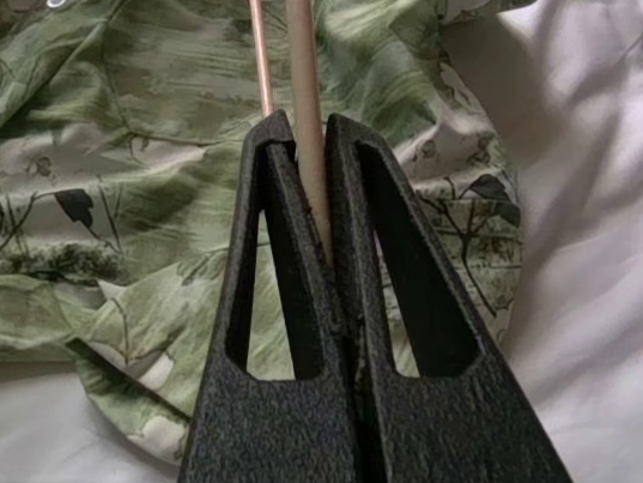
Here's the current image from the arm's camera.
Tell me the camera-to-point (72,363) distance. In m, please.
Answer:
~0.350 metres.
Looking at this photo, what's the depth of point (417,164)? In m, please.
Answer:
~0.357 metres.
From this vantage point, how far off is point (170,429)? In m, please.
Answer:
~0.334 metres.
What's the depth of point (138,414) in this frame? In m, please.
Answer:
~0.340 metres.
